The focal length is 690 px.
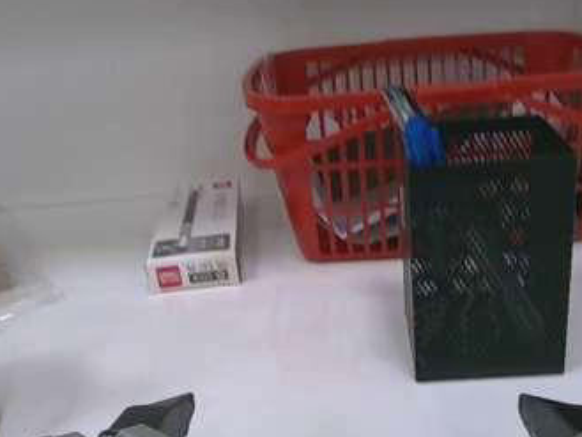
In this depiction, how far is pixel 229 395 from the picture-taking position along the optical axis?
13.19 inches

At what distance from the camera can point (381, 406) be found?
31.5 centimetres

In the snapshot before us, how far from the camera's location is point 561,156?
27.6 cm

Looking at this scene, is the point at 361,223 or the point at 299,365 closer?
the point at 299,365

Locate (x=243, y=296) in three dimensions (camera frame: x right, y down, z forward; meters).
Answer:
(-0.029, 0.049, 0.429)

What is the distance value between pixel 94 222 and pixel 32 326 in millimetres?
165

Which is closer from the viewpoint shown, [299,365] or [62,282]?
[299,365]

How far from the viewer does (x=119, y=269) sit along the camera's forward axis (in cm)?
48.4

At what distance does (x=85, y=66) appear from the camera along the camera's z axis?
572 millimetres

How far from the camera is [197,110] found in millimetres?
583

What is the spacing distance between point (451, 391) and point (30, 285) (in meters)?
0.29

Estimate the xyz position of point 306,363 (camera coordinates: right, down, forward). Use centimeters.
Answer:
(0.8, 7.5, 35.2)

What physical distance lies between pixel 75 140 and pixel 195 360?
0.979 ft

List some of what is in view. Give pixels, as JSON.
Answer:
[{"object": "black mesh pen holder", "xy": [487, 246]}]

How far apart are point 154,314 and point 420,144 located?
21.3cm

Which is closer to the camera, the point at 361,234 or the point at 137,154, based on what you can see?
the point at 361,234

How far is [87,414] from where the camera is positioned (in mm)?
332

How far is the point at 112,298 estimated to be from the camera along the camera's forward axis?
17.50 inches
